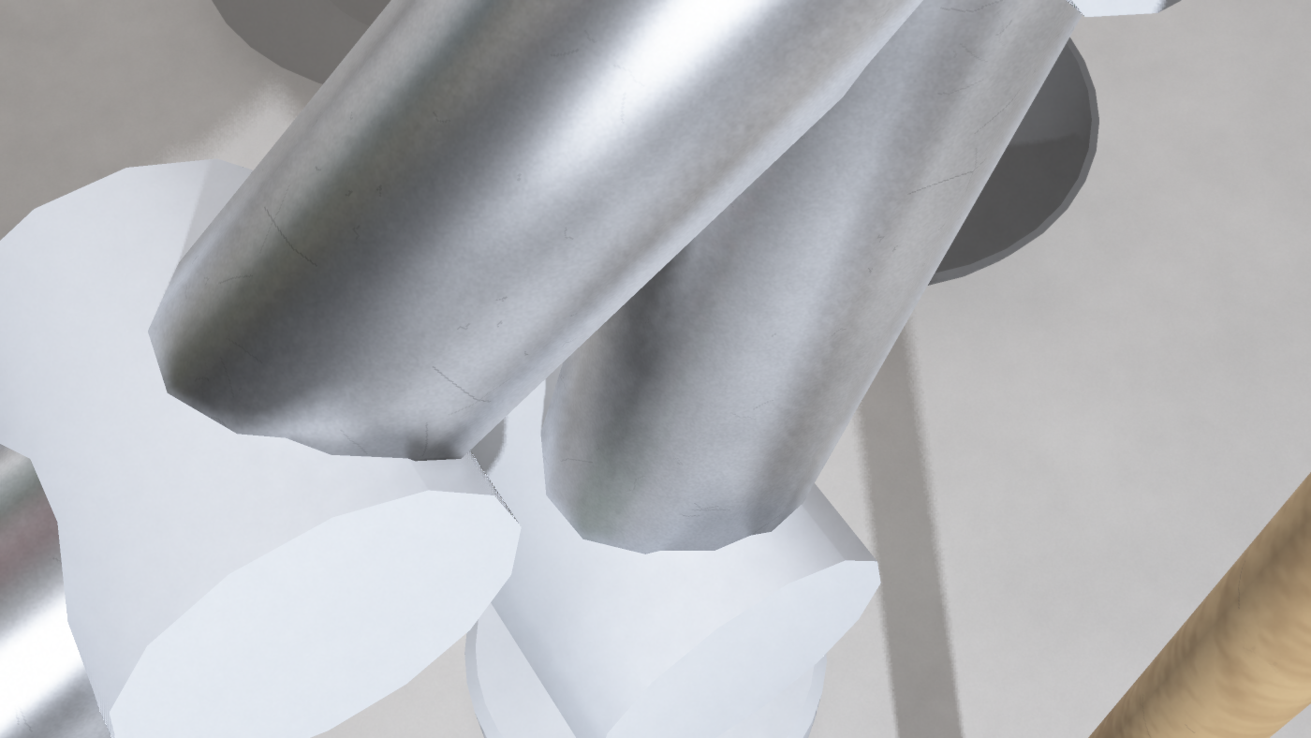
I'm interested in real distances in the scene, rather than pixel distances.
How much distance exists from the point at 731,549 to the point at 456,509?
0.082 metres

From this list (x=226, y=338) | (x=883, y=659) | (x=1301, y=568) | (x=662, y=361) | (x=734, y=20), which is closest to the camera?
(x=1301, y=568)

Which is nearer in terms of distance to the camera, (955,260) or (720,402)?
(720,402)

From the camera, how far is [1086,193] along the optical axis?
0.595 metres

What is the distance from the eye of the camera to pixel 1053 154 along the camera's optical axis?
568mm

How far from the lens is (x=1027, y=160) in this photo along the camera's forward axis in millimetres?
579

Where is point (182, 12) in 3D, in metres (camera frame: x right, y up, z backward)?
(-0.221, 0.166, -0.656)

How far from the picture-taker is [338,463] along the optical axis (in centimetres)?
26.2

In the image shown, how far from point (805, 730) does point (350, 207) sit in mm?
267

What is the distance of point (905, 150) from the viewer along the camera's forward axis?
24.4cm

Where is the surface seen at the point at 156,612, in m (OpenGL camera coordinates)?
(-0.089, -0.043, -0.251)

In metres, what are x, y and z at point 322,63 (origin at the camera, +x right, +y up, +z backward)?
(-0.146, 0.134, -0.616)

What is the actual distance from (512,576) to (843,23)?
187mm

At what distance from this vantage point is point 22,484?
274 mm

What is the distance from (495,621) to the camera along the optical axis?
460 millimetres

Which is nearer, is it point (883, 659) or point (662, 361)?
point (662, 361)

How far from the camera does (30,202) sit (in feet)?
1.961

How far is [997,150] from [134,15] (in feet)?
1.687

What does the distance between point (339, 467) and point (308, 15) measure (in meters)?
0.430

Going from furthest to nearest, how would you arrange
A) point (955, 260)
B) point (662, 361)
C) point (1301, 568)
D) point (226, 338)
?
1. point (955, 260)
2. point (662, 361)
3. point (226, 338)
4. point (1301, 568)

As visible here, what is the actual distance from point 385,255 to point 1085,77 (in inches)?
15.92

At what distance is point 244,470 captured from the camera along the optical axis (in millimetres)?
258
